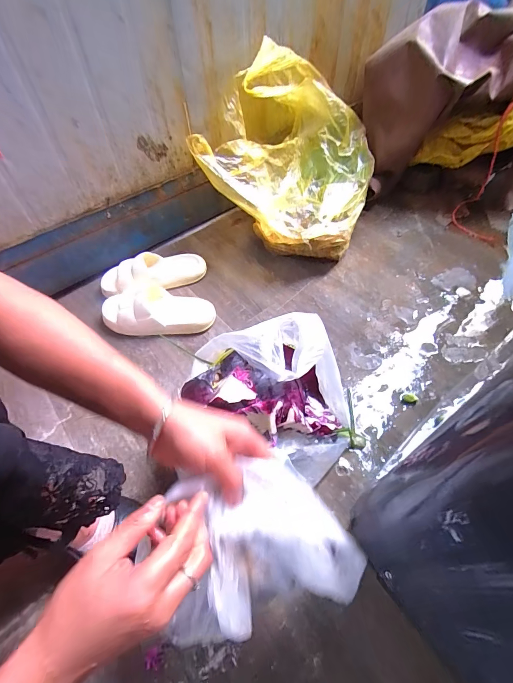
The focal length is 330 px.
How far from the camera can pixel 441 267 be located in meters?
0.802

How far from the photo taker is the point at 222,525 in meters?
0.260

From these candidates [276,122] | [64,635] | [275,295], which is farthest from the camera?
[276,122]

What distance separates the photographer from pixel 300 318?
548mm

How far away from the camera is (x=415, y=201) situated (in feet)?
3.151

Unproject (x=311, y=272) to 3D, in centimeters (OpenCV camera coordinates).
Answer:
(13.4, -16.8, 79.9)

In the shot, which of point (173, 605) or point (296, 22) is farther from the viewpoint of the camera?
point (296, 22)

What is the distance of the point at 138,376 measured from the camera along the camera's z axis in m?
0.294

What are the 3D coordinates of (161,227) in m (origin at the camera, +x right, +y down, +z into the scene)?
(-0.239, -0.288, 0.828)

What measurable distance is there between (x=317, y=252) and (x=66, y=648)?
0.732 meters

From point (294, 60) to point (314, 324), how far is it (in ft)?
2.099

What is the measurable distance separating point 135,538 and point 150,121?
732mm

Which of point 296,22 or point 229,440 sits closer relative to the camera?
point 229,440

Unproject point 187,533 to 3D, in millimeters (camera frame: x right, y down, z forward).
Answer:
(-50, 141, 241)

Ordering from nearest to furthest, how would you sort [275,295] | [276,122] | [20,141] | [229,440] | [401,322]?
[229,440], [20,141], [401,322], [275,295], [276,122]

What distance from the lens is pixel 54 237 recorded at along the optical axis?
68.9 cm

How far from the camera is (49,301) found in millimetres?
315

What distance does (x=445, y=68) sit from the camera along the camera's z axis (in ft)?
2.551

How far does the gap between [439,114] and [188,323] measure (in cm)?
79.9

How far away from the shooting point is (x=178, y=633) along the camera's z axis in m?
0.293

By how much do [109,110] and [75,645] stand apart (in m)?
0.743

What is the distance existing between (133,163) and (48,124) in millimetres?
169

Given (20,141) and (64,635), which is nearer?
(64,635)
